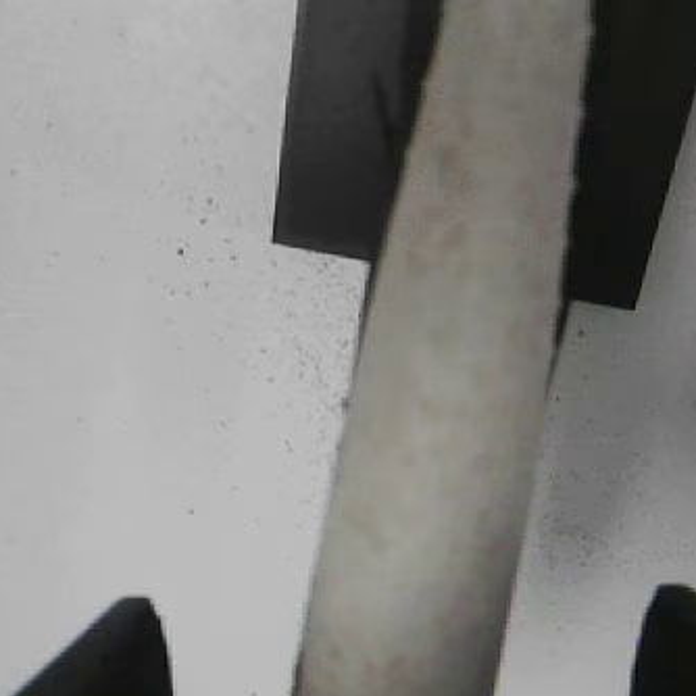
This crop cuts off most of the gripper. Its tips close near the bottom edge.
- end effector tip to the knife handle at x=440, y=482 distance: 0.05 meters
